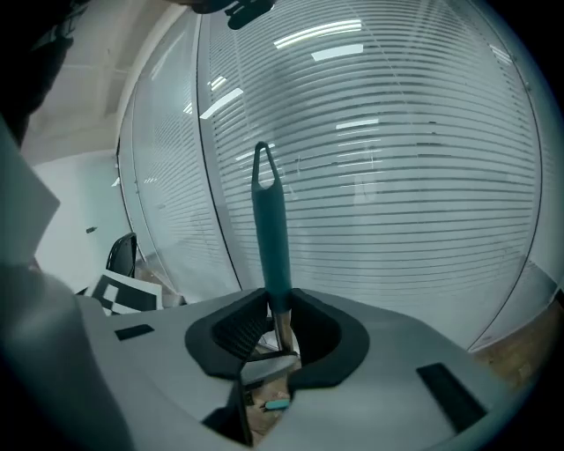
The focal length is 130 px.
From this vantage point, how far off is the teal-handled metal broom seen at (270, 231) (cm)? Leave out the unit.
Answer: 9.5
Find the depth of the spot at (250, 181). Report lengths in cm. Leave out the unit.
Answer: 35.7
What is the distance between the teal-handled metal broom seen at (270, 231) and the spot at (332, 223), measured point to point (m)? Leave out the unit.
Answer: 0.240
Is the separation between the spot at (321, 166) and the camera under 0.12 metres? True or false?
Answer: False.
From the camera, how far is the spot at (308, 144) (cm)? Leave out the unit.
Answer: 26.3
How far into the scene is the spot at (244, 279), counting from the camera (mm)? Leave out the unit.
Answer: 491
